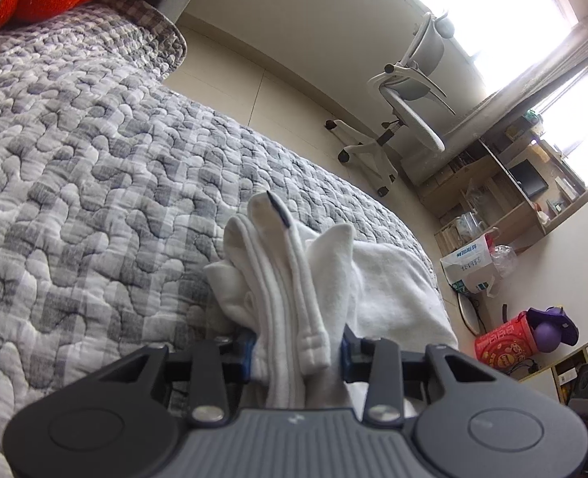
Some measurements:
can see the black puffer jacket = false
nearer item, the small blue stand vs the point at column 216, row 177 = not found
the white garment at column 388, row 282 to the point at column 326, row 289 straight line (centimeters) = 8.6
